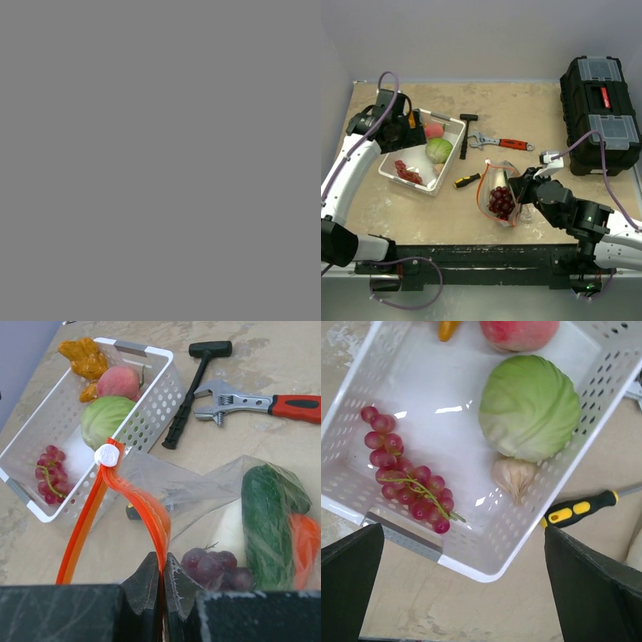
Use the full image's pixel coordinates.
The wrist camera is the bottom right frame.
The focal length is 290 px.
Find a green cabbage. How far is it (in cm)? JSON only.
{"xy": [530, 406], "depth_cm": 24.5}
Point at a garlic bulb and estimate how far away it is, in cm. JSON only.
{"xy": [513, 475], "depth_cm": 30.2}
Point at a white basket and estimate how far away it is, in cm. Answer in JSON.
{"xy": [324, 502], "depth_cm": 24.9}
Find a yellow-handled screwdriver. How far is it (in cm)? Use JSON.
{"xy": [591, 507], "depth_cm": 35.3}
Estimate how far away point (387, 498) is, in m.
0.307
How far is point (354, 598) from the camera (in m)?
0.112
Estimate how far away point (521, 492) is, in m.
0.313
